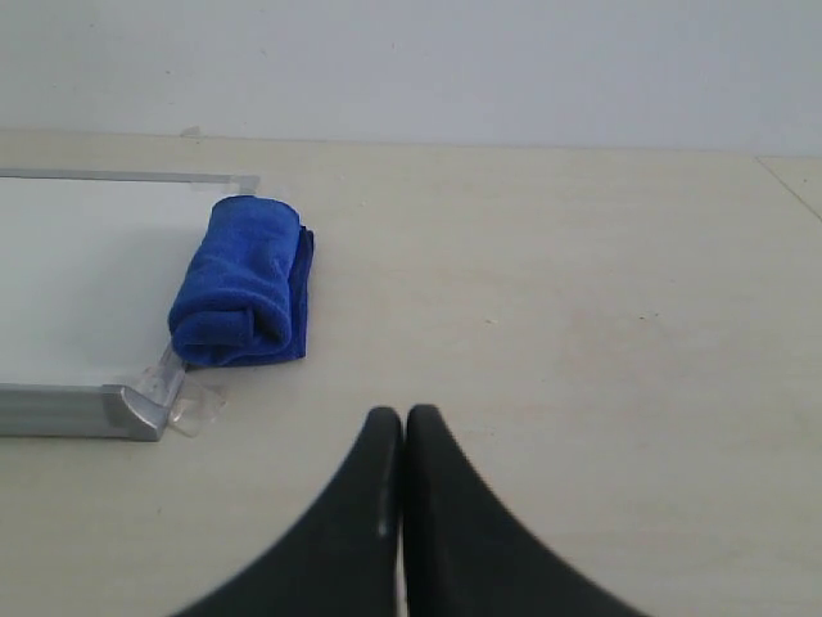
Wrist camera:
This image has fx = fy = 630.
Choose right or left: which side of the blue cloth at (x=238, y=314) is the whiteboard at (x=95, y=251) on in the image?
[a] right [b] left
[b] left
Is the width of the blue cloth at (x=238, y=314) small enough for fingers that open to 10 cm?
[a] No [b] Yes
[b] Yes
